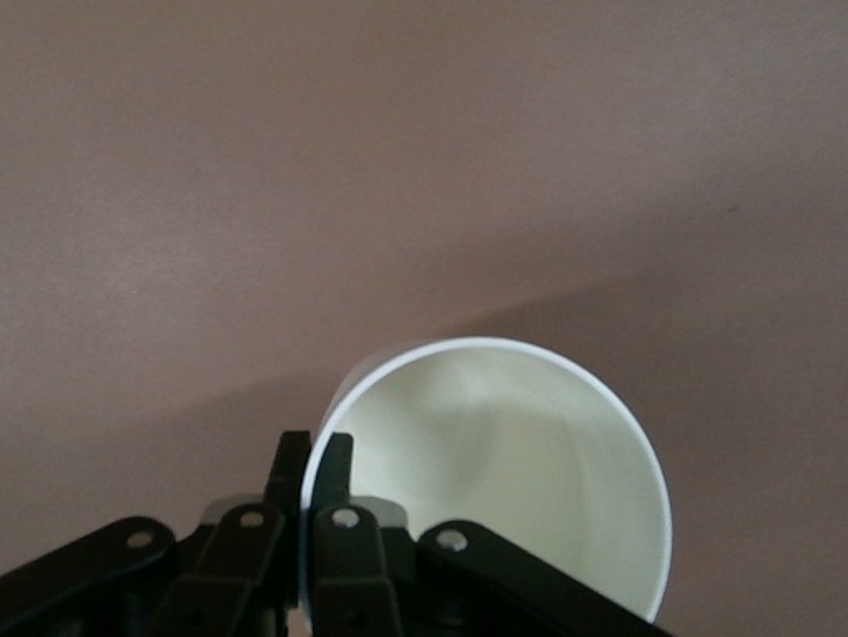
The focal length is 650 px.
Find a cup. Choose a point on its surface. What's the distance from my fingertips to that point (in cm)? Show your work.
Where the fingertips would meet: pixel (314, 493), depth ≈ 16.4 cm
Cup: pixel (491, 433), depth ≈ 21.7 cm
Forward = object depth - fingertip depth = 21.7 - 16.4 = 5.3 cm
Right of the fingertips ≈ 5.7 cm
Down from the fingertips ≈ 0.0 cm
Straight-line distance = √(forward² + right² + down²) = √(5.3² + 5.7² + 0.0²) = 7.8 cm
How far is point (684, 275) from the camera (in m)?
0.285
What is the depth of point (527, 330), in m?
0.286
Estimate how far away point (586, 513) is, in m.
0.175
